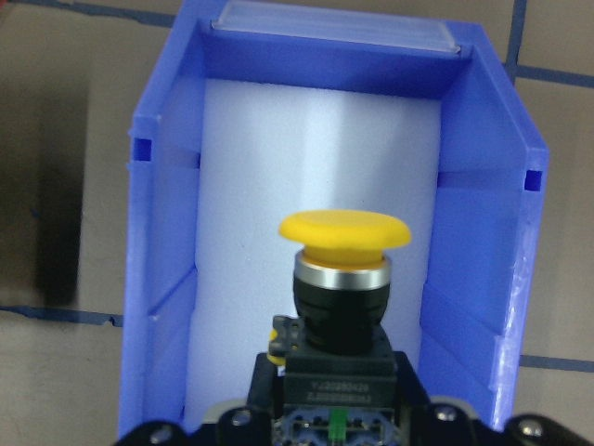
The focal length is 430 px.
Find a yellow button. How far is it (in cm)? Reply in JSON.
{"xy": [339, 237], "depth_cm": 13.0}
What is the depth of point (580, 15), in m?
0.345
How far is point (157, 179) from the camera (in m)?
0.211
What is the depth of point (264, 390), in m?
0.130
